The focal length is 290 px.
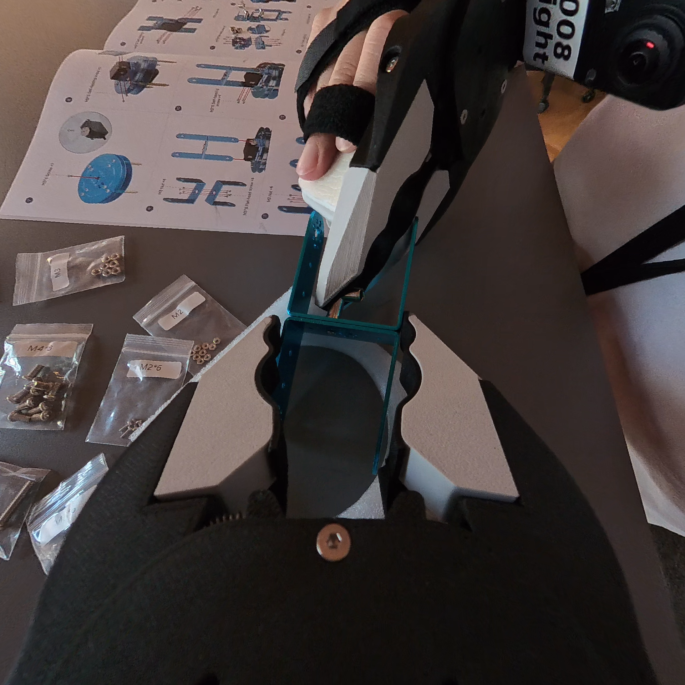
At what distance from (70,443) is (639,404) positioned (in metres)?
0.33

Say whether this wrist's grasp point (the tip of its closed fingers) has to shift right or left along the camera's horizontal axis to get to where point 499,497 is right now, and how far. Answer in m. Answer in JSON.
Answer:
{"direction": "right", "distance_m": 0.034}

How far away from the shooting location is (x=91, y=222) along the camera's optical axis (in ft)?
0.68

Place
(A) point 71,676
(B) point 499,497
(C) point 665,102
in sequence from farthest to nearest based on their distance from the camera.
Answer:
1. (C) point 665,102
2. (B) point 499,497
3. (A) point 71,676

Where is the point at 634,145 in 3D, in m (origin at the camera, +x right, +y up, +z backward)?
(0.187, 0.126, -0.184)

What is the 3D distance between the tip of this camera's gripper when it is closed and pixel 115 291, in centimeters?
15.0

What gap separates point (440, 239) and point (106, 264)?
22.6 cm

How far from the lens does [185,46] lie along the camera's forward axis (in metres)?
0.28

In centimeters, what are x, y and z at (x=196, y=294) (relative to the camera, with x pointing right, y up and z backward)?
(-9.3, 3.1, -18.3)

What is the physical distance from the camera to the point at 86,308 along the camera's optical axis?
18.0 cm

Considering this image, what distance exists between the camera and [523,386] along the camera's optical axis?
0.16 metres

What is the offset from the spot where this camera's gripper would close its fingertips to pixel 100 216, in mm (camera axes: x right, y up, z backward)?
(-174, 77, -55)

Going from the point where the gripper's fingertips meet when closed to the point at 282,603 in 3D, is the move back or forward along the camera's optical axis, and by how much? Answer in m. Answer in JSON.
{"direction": "back", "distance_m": 0.109}

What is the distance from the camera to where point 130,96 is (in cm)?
23.8

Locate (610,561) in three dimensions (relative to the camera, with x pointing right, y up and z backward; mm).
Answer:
(47, -39, -51)

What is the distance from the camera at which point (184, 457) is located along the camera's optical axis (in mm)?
69

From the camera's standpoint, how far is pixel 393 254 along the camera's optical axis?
15.5 cm

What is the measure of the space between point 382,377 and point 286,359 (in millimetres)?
56

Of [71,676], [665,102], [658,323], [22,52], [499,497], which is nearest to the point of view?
[71,676]

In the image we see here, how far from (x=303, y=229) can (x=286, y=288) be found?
0.163 feet

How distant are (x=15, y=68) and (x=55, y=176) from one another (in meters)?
0.17

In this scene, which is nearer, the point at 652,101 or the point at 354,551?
the point at 354,551

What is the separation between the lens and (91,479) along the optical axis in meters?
0.14

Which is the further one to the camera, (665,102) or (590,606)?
(665,102)

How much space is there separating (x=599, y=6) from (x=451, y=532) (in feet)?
0.61

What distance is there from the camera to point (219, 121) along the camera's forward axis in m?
0.23

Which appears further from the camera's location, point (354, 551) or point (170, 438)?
point (170, 438)
